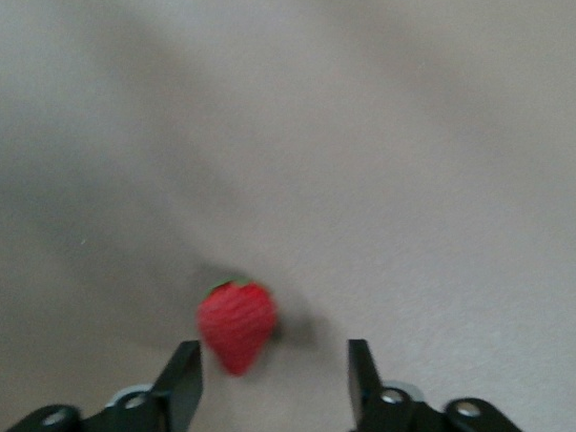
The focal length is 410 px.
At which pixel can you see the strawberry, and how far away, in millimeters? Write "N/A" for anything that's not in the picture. 238,325, 167 mm
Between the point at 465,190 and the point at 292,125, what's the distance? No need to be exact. 88 mm
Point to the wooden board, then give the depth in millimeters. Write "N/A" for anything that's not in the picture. N/A
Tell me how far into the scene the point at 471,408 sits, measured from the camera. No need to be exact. 103 mm
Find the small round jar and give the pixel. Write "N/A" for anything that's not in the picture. N/A
